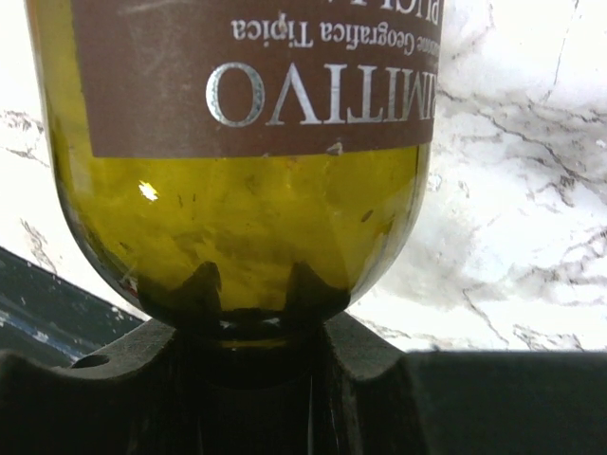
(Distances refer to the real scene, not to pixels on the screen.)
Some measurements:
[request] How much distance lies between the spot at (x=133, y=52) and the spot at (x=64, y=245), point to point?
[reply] 0.234 metres
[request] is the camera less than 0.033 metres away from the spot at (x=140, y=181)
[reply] No
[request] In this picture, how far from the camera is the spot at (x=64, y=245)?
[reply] 0.254 metres
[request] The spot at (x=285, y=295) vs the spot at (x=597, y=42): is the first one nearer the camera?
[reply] Yes
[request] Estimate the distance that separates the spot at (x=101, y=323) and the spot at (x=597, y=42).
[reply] 0.307 metres
